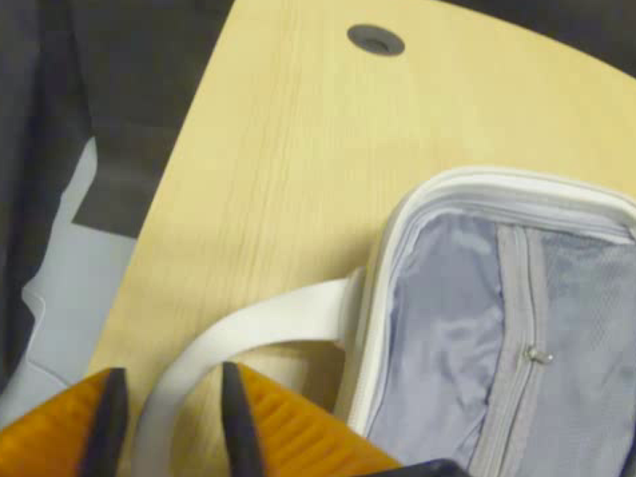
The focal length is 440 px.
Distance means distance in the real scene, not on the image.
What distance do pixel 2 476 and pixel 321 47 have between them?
0.42 m

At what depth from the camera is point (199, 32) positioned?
776mm

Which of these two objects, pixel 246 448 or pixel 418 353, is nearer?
pixel 246 448

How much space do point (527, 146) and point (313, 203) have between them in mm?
230

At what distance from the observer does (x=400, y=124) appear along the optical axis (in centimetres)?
33.1

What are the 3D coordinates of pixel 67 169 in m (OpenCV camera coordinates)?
(-0.649, -0.205, 0.965)

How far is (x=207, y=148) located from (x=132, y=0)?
2.329ft

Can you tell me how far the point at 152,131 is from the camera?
1051 millimetres

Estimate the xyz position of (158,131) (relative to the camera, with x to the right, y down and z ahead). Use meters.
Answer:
(-0.417, -0.326, 1.049)

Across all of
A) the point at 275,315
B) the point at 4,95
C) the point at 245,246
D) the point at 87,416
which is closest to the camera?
the point at 87,416

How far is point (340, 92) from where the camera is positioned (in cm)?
33.9

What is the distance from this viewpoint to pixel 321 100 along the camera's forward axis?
1.075 feet

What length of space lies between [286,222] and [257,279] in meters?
0.05

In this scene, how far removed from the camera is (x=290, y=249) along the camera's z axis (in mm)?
248

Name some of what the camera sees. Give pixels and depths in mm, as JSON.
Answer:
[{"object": "counter", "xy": [307, 138], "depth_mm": 301}]

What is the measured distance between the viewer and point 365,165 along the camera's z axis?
0.30 metres

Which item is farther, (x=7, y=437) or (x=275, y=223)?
(x=275, y=223)

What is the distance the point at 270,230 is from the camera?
0.830ft
